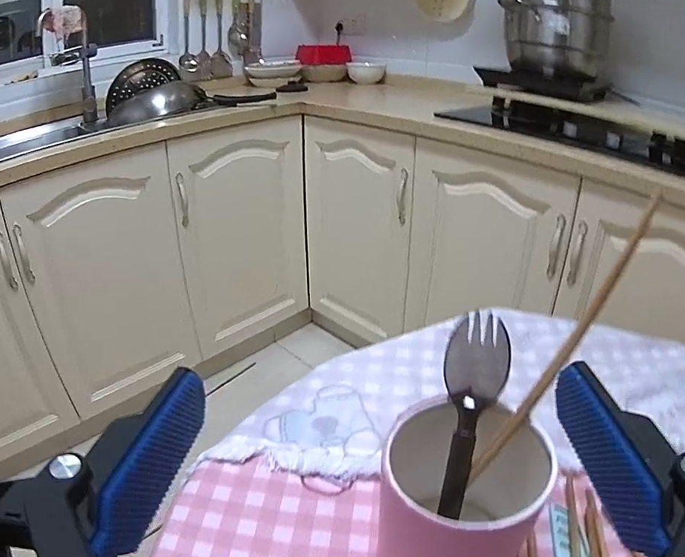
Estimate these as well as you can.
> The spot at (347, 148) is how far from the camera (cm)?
Maybe 119.2 cm.
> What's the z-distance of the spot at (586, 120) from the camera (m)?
0.829 m, roughly.
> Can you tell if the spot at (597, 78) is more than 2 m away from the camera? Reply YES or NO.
NO
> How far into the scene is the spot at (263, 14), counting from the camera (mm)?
That's 1614 mm.
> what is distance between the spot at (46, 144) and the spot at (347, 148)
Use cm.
It's about 79.4 cm.
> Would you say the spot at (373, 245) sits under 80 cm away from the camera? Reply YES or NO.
NO
